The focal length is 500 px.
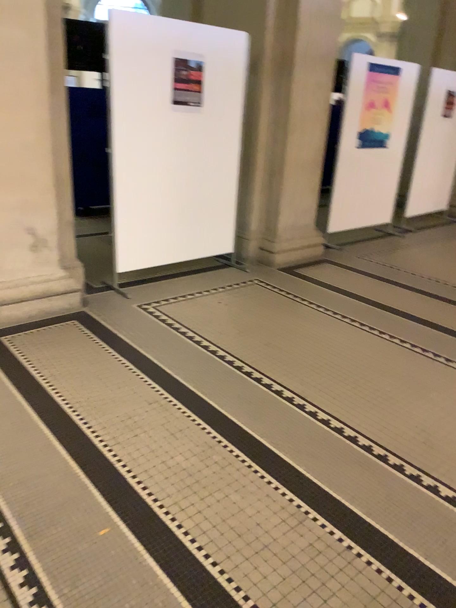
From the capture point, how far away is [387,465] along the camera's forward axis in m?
2.20

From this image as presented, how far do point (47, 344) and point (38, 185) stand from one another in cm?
101

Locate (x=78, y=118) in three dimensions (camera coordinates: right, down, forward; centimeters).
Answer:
(-101, -121, 341)

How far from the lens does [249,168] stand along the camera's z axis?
4.61m

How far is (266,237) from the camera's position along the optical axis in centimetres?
481

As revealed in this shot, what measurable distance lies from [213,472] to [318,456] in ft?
1.55

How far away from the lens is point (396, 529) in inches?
72.8

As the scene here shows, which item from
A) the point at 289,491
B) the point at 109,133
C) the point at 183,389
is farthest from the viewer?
the point at 109,133

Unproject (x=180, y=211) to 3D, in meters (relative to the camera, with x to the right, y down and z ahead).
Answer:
(-0.38, -0.71, 4.17)

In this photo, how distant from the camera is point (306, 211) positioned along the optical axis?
16.0 feet

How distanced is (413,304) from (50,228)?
2812 mm

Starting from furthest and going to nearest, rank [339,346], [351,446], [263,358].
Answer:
[339,346]
[263,358]
[351,446]

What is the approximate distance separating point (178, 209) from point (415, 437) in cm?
258

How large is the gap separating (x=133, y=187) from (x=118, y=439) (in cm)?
220

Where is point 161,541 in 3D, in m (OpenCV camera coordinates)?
(-0.22, 0.84, 1.73)

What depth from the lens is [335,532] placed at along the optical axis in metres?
1.82

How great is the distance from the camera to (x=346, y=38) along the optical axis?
4520 mm

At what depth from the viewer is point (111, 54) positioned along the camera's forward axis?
3.44m

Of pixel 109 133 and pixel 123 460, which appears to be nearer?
pixel 123 460

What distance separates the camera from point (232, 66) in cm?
408

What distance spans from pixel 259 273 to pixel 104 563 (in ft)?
10.4

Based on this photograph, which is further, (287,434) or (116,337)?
(116,337)

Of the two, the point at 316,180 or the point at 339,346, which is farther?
the point at 316,180
